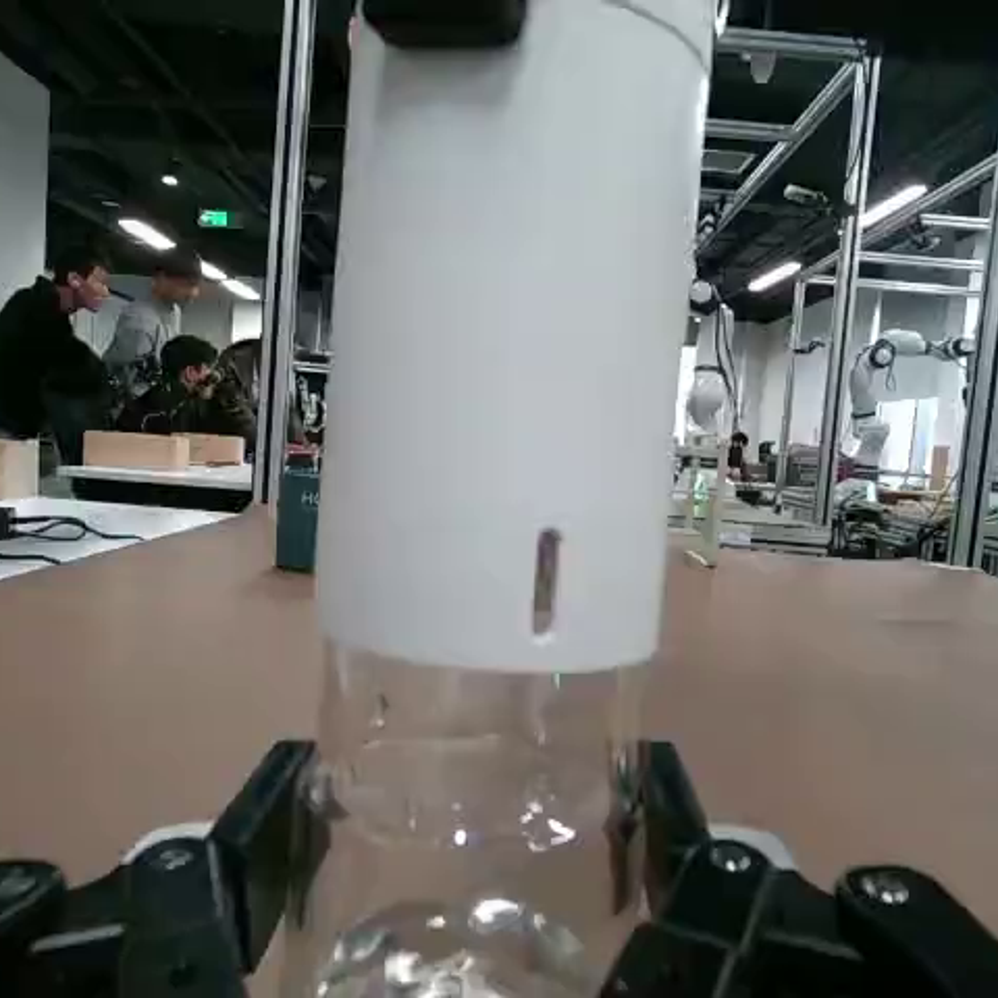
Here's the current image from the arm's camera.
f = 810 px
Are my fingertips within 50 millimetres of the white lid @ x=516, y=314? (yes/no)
no

